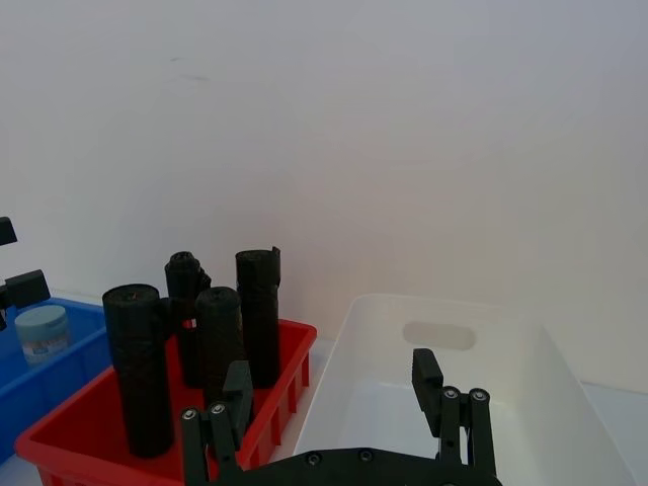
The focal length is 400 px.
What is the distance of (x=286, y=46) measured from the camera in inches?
18.54

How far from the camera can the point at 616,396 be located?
1.538 feet

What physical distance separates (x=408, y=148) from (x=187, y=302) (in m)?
0.303

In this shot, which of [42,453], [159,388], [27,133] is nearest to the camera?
[42,453]

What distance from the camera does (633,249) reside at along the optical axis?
0.430 m

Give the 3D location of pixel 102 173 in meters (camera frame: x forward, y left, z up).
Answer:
(0.606, 0.335, 0.107)

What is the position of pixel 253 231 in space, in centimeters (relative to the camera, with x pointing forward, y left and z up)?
(56.1, 9.5, 1.7)

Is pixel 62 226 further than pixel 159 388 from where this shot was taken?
Yes

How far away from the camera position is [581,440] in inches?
11.85

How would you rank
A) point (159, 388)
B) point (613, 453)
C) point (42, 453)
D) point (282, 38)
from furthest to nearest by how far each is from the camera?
point (282, 38)
point (159, 388)
point (42, 453)
point (613, 453)

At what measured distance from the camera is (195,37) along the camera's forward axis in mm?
500

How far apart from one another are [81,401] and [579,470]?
413 millimetres

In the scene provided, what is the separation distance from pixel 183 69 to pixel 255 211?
0.676ft

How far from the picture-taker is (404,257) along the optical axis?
0.510 meters

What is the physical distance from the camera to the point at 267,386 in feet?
1.530

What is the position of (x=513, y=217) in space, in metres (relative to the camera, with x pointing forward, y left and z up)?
(0.457, -0.221, 0.030)

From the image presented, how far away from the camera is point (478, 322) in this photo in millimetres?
438

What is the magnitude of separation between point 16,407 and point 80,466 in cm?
14.1

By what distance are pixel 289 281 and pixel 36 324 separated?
30.3 centimetres

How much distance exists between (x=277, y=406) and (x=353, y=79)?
0.360 m

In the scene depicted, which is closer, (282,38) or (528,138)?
(528,138)

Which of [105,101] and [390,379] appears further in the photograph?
[105,101]

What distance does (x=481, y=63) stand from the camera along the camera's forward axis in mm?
417
